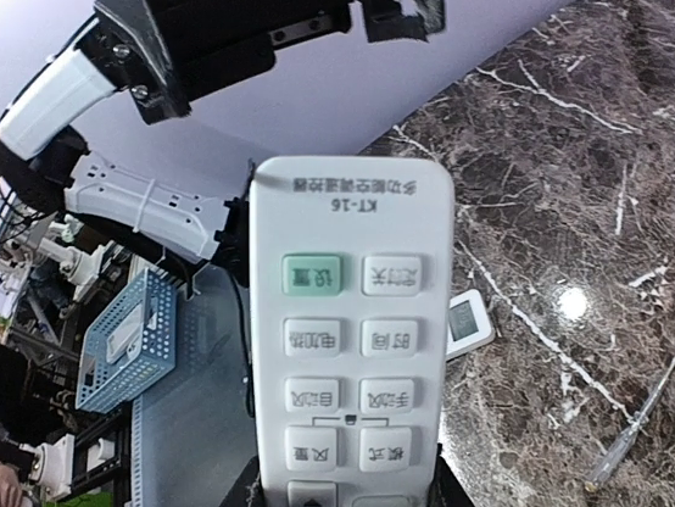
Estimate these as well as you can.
The range from the camera to point x=23, y=261 is 273 centimetres.
The distance between the lens and point x=450, y=496 is 7 centimetres.
The vector from point x=23, y=261 to point x=597, y=254 has a length of 367 centimetres.
